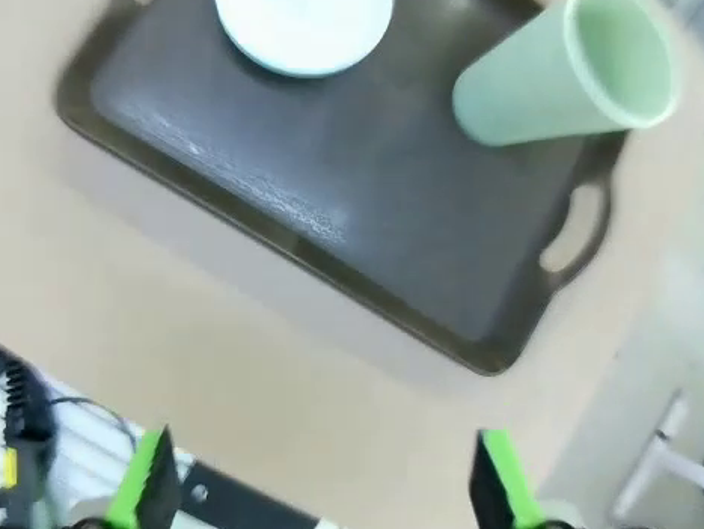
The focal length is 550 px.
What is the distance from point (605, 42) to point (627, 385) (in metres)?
1.573

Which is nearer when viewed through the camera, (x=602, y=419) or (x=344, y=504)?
(x=344, y=504)

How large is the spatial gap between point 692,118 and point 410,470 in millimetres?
461

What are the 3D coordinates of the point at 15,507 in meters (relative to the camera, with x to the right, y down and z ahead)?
(-0.324, 0.232, 0.422)

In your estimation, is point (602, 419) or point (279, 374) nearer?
point (279, 374)

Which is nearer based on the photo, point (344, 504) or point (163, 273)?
point (163, 273)

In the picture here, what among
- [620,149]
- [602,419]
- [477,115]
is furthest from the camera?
[602,419]

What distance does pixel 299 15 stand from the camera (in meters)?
0.321

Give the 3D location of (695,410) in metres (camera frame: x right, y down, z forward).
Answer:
(1.309, 0.524, 1.735)

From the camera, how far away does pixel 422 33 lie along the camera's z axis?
15.70 inches

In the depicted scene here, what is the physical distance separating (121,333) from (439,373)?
24.3cm

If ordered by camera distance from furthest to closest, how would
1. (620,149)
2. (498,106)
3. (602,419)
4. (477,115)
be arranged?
(602,419), (620,149), (477,115), (498,106)

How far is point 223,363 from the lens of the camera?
37.8 cm

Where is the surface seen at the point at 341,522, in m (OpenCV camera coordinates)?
(-0.006, 0.208, 0.410)

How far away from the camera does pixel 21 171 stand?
1.086ft

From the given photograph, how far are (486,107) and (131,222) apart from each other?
0.255 m

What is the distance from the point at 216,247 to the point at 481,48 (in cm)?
26.1

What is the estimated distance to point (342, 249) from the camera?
0.391 meters

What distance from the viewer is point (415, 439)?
0.422 metres

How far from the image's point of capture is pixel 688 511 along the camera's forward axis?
5.683 feet

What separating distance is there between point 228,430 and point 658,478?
1860mm

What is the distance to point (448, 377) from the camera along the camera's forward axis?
42.6cm

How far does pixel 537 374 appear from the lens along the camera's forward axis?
450mm
